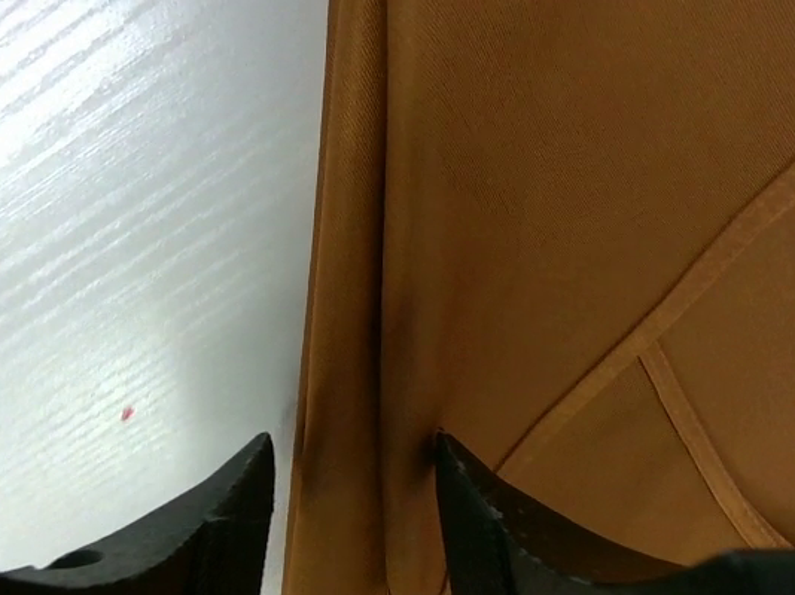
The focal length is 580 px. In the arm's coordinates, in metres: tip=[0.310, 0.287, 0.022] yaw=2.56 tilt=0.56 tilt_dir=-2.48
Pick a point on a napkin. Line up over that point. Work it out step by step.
Napkin: pixel (556, 179)
Spot straight below the gripper: (346, 429)
Error right in the picture ~ 0.053 m
Error up in the picture ~ 0.063 m
Picture right, in the arm's axes = (cos(yaw), sin(yaw)) = (cos(2.56), sin(2.56)) = (-0.836, 0.549)
Picture up, in the arm's axes = (-sin(yaw), cos(yaw)) = (-0.549, -0.836)
Move = error right * picture right + error up * picture up = 0.053 * (-0.836, 0.549) + 0.063 * (-0.549, -0.836) = (-0.079, -0.024) m
Target = tip + move = (0.310, 0.287) + (-0.079, -0.024) = (0.231, 0.263) m
Distance to move = sqrt((-0.079)**2 + (-0.024)**2) = 0.083 m
Lined up before the move (within 0.02 m)? 0.083 >= 0.02, so no
